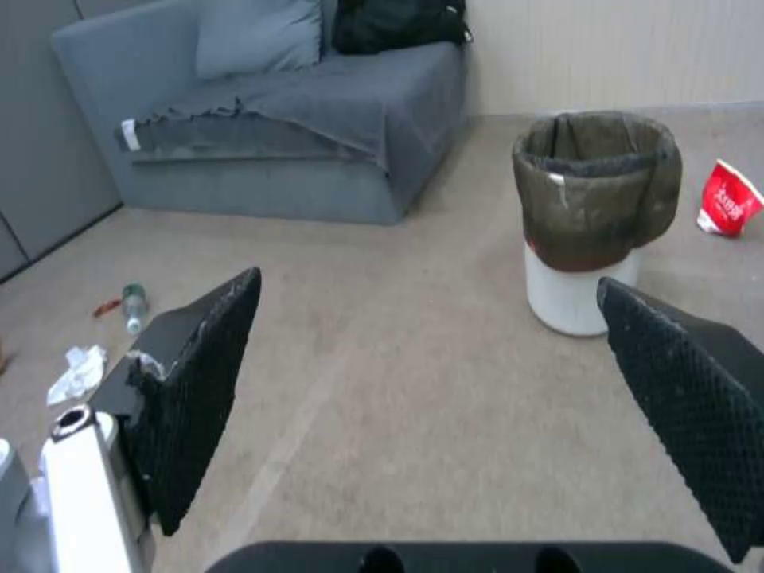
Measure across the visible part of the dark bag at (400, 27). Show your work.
Real size: about 52.1 cm
Edge pixels: (333, 27), (466, 27)
Size in pixels = 466 - 333 = 133 px
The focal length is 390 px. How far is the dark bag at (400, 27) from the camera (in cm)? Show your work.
Distance from the camera = focal length * real size / size in pixels = 390 * 52.1 / 133 = 152.8 cm
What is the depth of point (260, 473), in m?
0.659
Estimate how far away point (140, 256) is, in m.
1.380
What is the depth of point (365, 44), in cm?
143.5
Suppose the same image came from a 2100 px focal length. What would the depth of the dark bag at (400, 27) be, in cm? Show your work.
Distance from the camera = focal length * real size / size in pixels = 2100 * 52.1 / 133 = 822.6 cm
